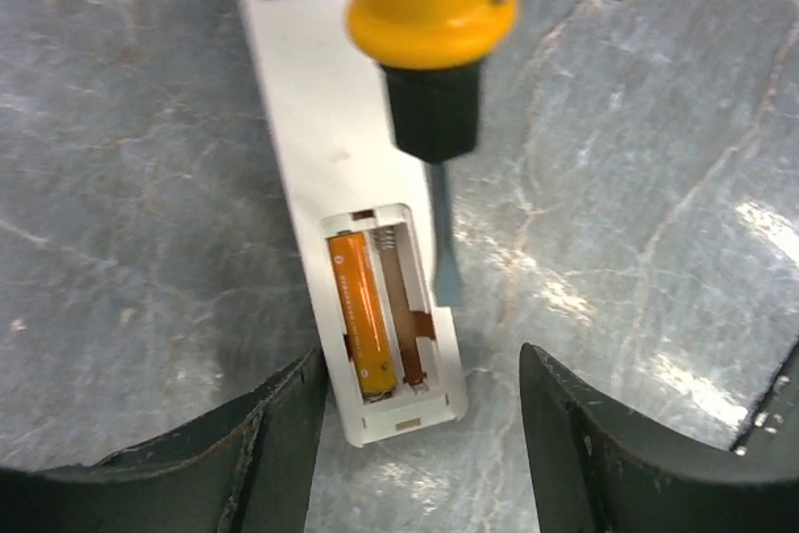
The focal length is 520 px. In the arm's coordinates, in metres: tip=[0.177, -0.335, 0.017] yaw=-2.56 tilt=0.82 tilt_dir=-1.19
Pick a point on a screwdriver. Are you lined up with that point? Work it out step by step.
Screwdriver: at (431, 30)
Spot straight below the gripper: (421, 362)
Gap right in the picture ≈ -0.017 m
Gap up in the picture ≈ 0.053 m
Picture right, in the arm's axes = (cos(yaw), sin(yaw)) = (cos(-2.56), sin(-2.56)) = (-0.836, -0.549)
Picture up, in the arm's axes = (-sin(yaw), cos(yaw)) = (0.549, -0.836)
Move = gap right * picture right + gap up * picture up = -0.017 * (-0.836, -0.549) + 0.053 * (0.549, -0.836) = (0.043, -0.035) m
New position = tip + move = (0.177, -0.335) + (0.043, -0.035) = (0.220, -0.370) m
Distance to move = sqrt(0.043^2 + (-0.035)^2) = 0.055 m
Lined up (within 0.02 m)? 0.055 >= 0.02, so no
